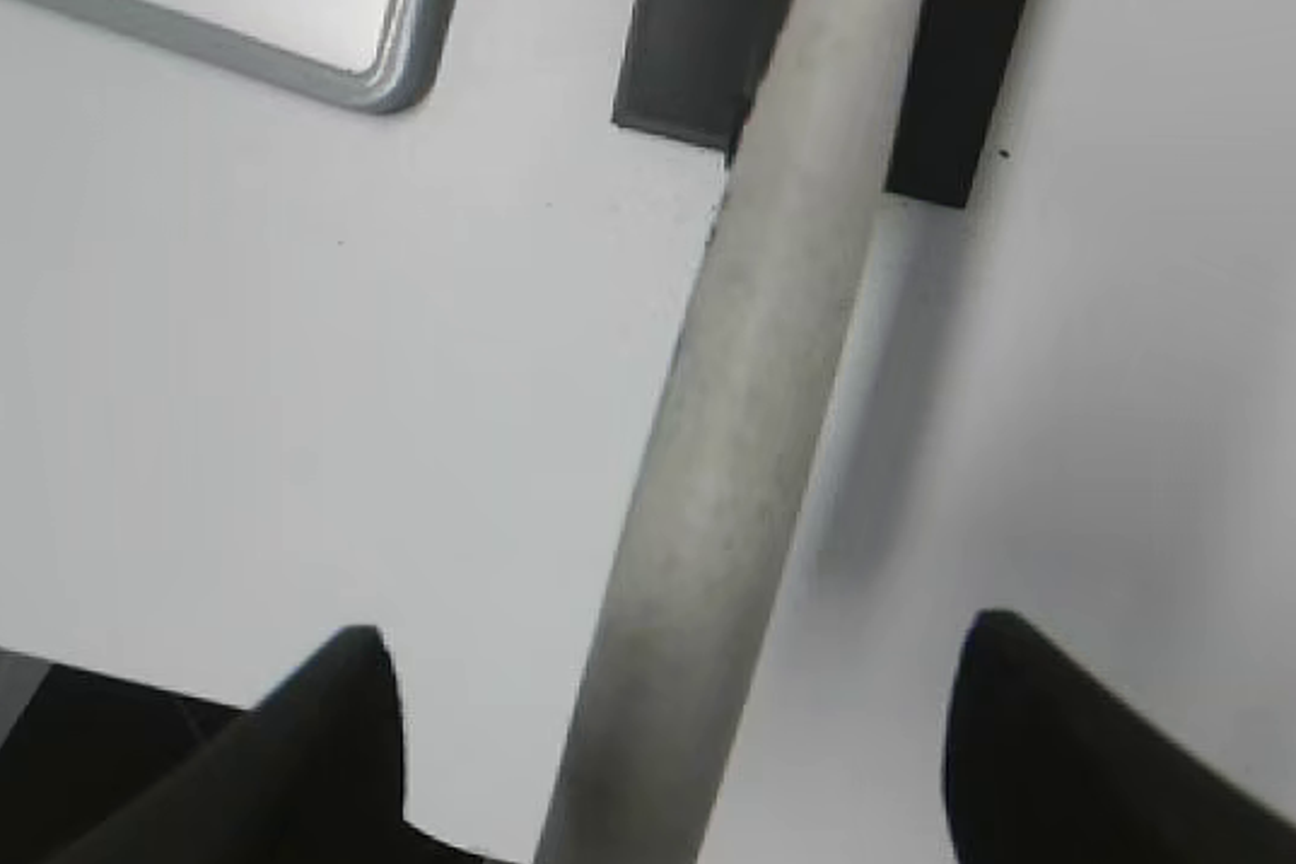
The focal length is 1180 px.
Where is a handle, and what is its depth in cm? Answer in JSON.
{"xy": [725, 450], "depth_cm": 12.0}
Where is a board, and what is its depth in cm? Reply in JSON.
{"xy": [370, 66], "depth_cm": 25.2}
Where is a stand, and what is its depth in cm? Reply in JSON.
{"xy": [710, 27], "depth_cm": 24.8}
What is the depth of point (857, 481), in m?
0.276
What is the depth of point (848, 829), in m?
0.302
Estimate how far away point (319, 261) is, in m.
0.270
